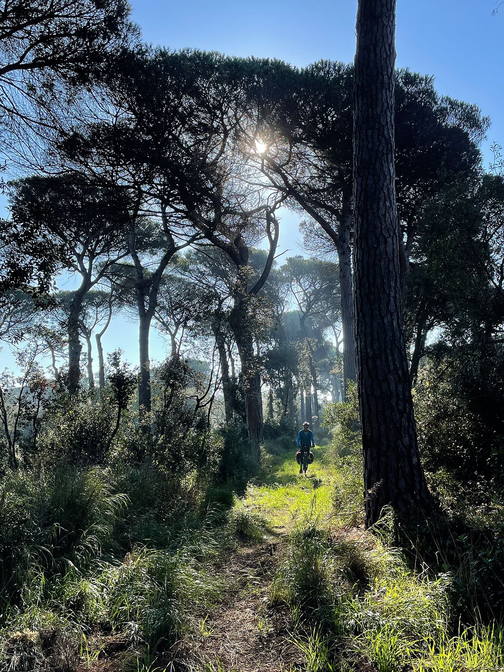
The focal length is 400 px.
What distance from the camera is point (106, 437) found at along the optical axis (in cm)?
671

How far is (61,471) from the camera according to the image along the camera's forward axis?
4504 millimetres

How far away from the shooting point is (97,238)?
47.1 ft

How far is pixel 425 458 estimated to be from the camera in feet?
16.6

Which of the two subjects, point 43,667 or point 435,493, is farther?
point 435,493

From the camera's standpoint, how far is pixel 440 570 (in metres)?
3.01

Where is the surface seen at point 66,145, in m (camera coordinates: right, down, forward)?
(-3.35, -3.42, 7.12)

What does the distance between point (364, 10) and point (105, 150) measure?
5538 millimetres

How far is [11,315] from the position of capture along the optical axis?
587 inches

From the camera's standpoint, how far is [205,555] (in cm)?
388

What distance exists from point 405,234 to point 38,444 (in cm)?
1043

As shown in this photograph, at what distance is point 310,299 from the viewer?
28906mm

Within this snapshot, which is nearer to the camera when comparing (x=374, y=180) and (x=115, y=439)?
(x=374, y=180)

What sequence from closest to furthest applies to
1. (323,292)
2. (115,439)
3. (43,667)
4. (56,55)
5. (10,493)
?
(43,667) < (10,493) < (56,55) < (115,439) < (323,292)

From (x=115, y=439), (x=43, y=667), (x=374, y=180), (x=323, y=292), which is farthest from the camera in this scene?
(x=323, y=292)

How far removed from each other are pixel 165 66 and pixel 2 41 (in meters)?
3.90

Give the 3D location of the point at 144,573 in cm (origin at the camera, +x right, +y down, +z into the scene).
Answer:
(-84, 185, 308)

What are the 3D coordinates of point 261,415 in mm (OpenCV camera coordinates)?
(294, 2589, 12875)

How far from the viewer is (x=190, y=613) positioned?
2.84 meters

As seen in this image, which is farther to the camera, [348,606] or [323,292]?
[323,292]

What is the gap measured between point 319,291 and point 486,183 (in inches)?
802

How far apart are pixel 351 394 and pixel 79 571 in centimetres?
584

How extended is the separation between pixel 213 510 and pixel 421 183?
9.27 metres
